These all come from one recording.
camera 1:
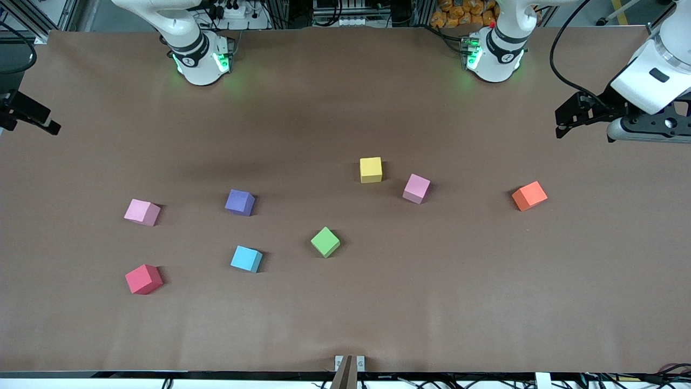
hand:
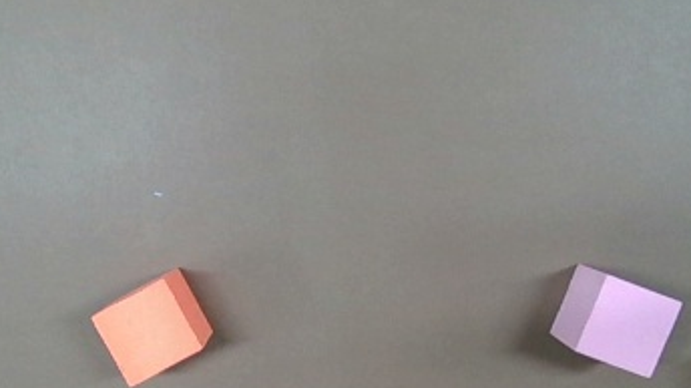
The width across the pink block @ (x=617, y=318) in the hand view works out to 8.1cm.
